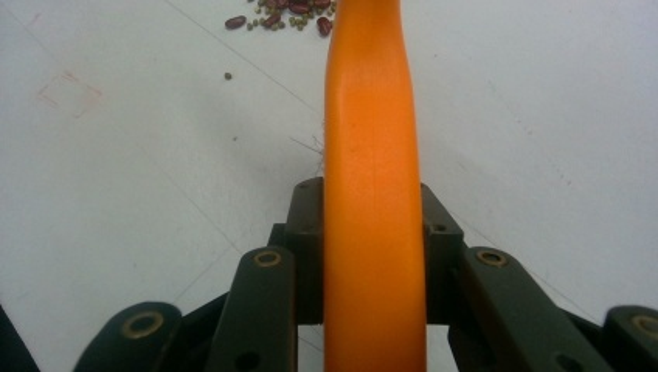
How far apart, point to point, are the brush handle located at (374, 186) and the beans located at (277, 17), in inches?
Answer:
approximately 8.5 in
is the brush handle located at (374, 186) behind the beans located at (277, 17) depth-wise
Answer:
no
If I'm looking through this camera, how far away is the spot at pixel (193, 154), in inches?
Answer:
approximately 8.3 in
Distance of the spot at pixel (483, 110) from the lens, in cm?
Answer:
approximately 20.7 cm
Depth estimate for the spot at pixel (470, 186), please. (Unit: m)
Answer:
approximately 0.189 m
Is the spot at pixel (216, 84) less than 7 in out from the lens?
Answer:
no
